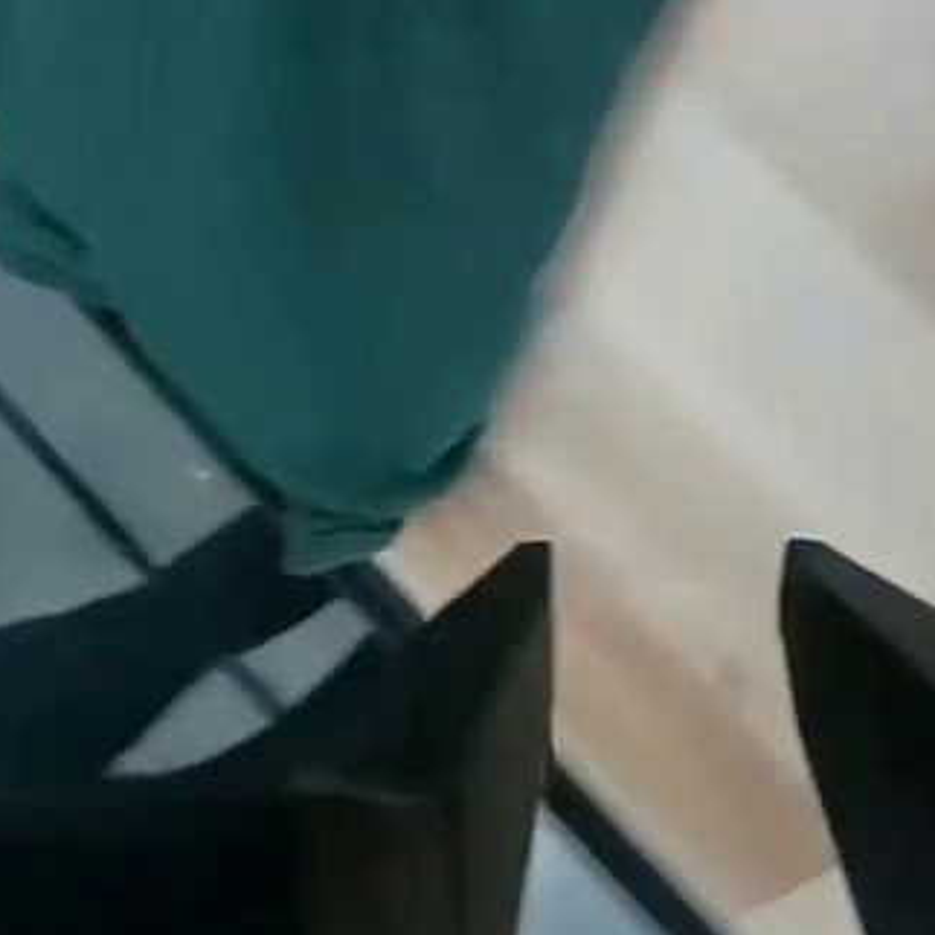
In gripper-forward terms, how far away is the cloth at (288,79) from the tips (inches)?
About 3.4 inches
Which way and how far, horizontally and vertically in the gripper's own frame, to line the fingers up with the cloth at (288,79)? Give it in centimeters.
6.6 centimeters to the left and 5.5 centimeters up
